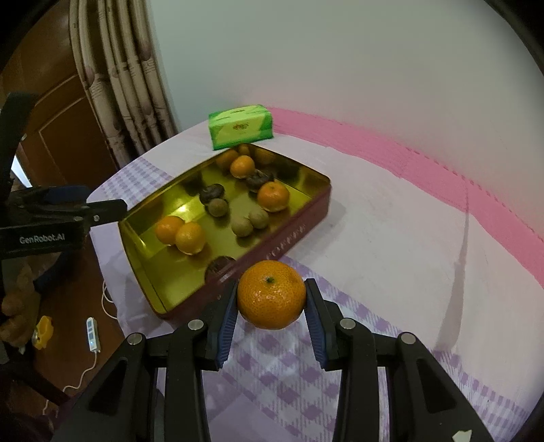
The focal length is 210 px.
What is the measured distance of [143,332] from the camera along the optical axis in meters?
0.181

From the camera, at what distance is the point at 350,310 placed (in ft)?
0.605

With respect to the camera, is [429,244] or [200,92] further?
[200,92]

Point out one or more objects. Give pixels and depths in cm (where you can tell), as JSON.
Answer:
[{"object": "tissue pack", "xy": [241, 131], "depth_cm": 39.8}, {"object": "white power strip", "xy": [92, 335]}, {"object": "tangerine", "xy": [271, 299], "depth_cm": 9.7}]

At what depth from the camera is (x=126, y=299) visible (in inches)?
8.19

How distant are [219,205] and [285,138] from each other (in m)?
0.249

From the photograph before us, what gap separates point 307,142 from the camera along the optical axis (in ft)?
1.319

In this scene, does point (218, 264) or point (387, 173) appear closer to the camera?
point (218, 264)

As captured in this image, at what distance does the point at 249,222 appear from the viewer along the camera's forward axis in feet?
0.810

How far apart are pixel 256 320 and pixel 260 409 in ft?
0.369

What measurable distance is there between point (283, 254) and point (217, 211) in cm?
10.7

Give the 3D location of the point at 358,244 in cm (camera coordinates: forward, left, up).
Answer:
(23.3, -10.4, -1.6)

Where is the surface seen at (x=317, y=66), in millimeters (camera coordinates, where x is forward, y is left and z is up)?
(395, -116, 410)

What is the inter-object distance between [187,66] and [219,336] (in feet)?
3.397

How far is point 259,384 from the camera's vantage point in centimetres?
14.7

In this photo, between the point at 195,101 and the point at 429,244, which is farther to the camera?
the point at 195,101

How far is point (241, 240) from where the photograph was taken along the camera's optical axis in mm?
253

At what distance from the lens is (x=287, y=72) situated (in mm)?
457
